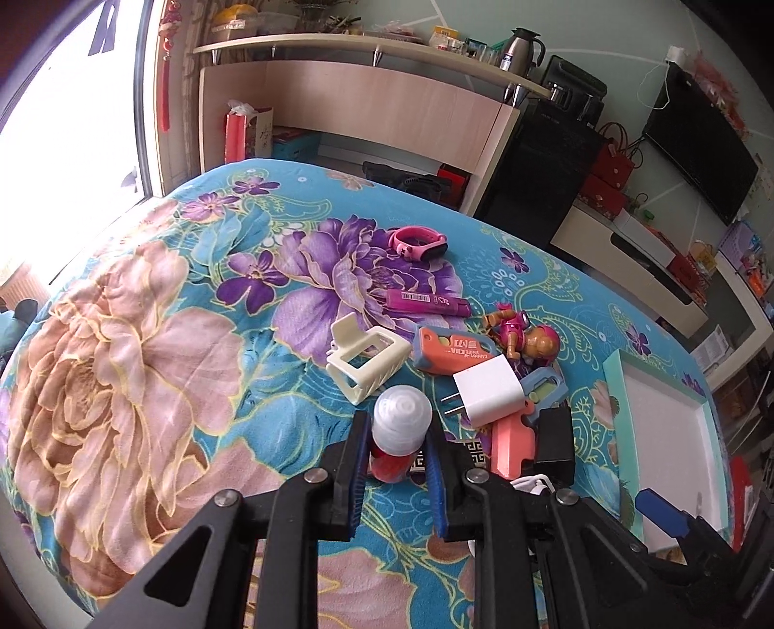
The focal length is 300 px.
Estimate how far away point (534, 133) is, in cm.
85.8
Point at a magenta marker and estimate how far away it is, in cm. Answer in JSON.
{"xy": [399, 300], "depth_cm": 26.2}
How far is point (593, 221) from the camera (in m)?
1.054
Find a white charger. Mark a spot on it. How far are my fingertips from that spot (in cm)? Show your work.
Where the fingertips would meet: pixel (392, 418), depth: about 13.1 cm
White charger: pixel (490, 389), depth: about 19.6 cm
Ahead = object depth - fingertip depth = 19.6 - 13.1 = 6.5 cm
Right of the fingertips: about 6.7 cm
Down from the fingertips: about -0.1 cm
Straight-line distance = sqrt(ahead^2 + right^2 + down^2) = sqrt(6.5^2 + 6.7^2 + (-0.1)^2) = 9.3 cm
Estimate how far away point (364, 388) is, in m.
0.185
